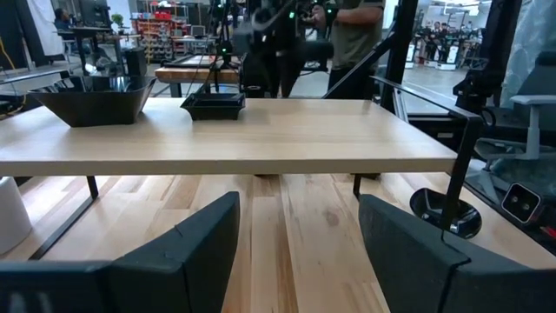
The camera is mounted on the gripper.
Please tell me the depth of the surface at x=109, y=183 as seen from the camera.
Approx. 45.1 cm
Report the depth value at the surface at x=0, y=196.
Approx. 31.5 cm
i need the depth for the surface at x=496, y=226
Approx. 37.7 cm
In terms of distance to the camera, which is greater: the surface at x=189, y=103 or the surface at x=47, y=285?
The surface at x=189, y=103
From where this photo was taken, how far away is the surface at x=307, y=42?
Approx. 42.6 cm
